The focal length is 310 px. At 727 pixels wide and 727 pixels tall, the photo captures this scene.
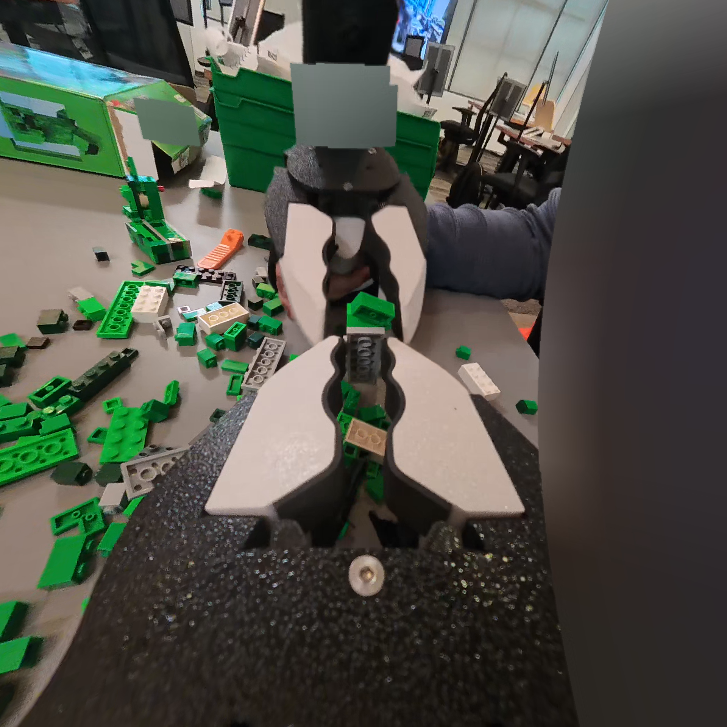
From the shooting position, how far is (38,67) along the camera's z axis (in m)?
0.349

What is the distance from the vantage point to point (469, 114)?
3.584 metres

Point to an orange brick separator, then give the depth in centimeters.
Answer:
(222, 245), 30.5 centimeters

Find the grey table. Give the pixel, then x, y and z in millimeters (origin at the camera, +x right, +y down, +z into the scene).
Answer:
(47, 236), at (-274, -111, 265)

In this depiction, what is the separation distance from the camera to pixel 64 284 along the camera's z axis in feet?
0.749

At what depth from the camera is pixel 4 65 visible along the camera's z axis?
32.5 cm

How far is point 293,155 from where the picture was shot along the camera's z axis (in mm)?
192

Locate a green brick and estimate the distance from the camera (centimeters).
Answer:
(372, 309), 12.3 centimeters

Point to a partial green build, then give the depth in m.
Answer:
(151,224), 0.282 m

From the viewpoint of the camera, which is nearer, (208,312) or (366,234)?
(366,234)

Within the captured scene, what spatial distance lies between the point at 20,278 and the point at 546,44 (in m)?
7.360

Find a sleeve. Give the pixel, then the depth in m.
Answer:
(487,244), 0.324 m

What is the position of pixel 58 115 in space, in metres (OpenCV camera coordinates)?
(-0.323, -0.263, 0.323)

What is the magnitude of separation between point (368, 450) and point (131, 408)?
132 millimetres

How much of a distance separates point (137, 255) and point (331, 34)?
0.236 meters

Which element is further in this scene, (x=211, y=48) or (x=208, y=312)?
(x=211, y=48)

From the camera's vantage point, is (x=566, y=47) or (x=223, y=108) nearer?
(x=223, y=108)

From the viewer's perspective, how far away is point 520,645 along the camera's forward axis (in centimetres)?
4.3

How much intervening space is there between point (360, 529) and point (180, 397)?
130 millimetres

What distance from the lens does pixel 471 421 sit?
0.085 metres

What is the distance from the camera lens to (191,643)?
0.043m

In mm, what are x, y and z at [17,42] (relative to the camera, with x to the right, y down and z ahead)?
(-2192, -2031, 1931)
